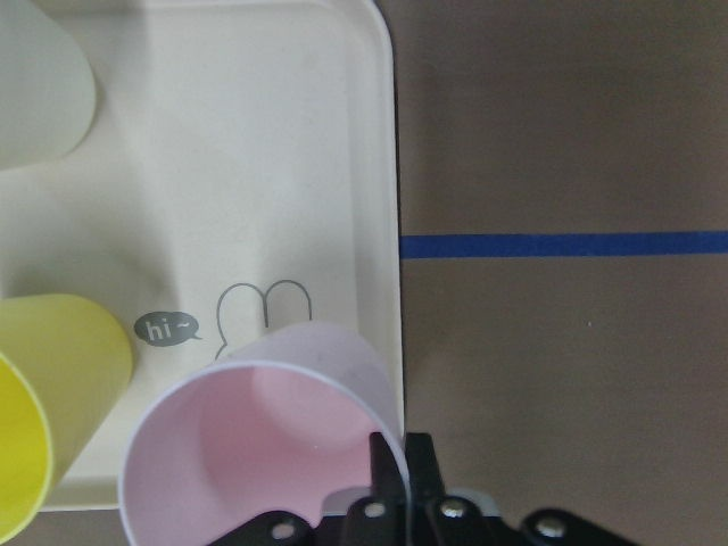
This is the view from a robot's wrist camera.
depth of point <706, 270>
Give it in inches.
It's 9.3 in away.
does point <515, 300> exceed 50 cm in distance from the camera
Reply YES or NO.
NO
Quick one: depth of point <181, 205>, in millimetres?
Depth: 226 mm.
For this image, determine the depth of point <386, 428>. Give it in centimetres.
Close to 13.7 cm.
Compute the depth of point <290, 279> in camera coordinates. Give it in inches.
That's 9.2 in.
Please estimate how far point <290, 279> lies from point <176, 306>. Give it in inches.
Just about 2.1 in.
